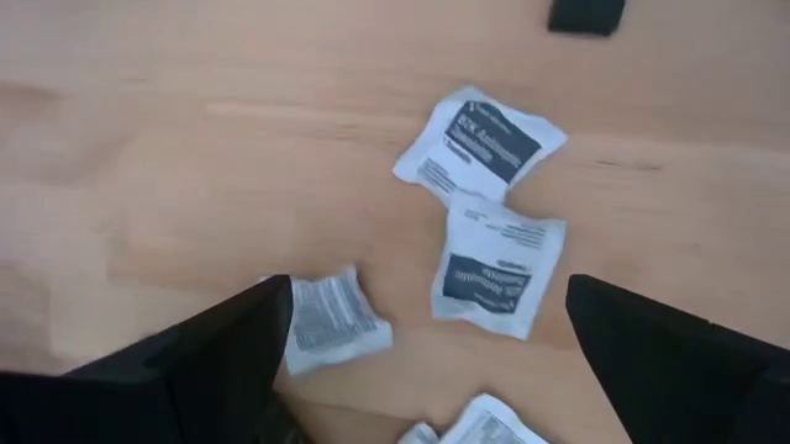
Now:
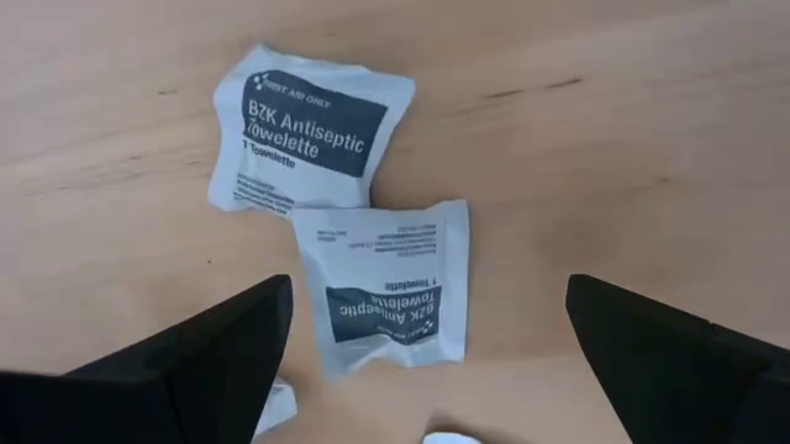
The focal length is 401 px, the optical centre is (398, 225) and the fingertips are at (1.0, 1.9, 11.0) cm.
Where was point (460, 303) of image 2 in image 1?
[537, 294]
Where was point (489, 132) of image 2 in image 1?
[594, 182]
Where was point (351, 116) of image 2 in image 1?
[518, 144]
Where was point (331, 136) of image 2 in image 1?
[503, 151]
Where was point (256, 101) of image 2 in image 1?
[466, 116]
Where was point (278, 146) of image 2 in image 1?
[466, 147]
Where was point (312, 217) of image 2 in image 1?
[467, 199]
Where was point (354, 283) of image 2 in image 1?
[475, 254]
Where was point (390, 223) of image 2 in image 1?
[517, 220]
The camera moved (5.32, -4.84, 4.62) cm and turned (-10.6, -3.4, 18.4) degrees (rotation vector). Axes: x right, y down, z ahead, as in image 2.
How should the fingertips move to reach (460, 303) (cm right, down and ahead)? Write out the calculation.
Match in image 1: (537, 294)
Lens distortion: small
Corrected for the turn = (537, 294) rotated by (10.6, 3.4, -18.4) degrees = (566, 169)
Disparity in y = 169 - 303 = -134 px
Pixels from centre = 169 - 225 = -56 px
Depth = (focal length · move down - pixels from centre · move ahead) / disparity = (401 · (-4.84) - (-56) · 4.62) / (-134) = (-1940.84 - (-258.72)) / (-134) = -1682.12 / (-134) = 12.6 cm
Right of the camera = (x - centre x) · depth / focal length = (460 - 398) · 12.6 / 401 = 1.9 cm
Down from the camera = (y - centre y) · depth / focal length = (303 - 225) · 12.6 / 401 = 2.5 cm
Offset = (right, down, depth) - fingertips = (1.9, 2.5, 12.6) - (1.0, 1.9, 11.0) = (0.9, 0.6, 1.6) cm
Would closing now pinch that exact spot? maybe
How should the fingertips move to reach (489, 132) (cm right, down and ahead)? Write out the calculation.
Match in image 1: (594, 182)
Lens distortion: small
Corrected for the turn = (594, 182) rotated by (10.6, 3.4, -18.4) degrees = (597, 33)
Disparity in x = 597 - 489 = 108 px
Pixels from centre = 597 - 398 = 199 px
Depth = (focal length · move right - pixels from centre · move ahead) / disparity = (401 · 5.32 - 199 · 4.62) / 108 = (2133.32 - 919.38) / 108 = 1213.94 / 108 = 11.2 cm
Right of the camera = (x - centre x) · depth / focal length = (489 - 398) · 11.2 / 401 = 2.5 cm
Down from the camera = (y - centre y) · depth / focal length = (132 - 225) · 11.2 / 401 = -2.6 cm
Offset = (right, down, depth) - fingertips = (2.5, -2.6, 11.2) - (1.0, 1.9, 11.0) = (1.5, -4.5, 0.2) cm
Would closing now pinch that exact spot? no
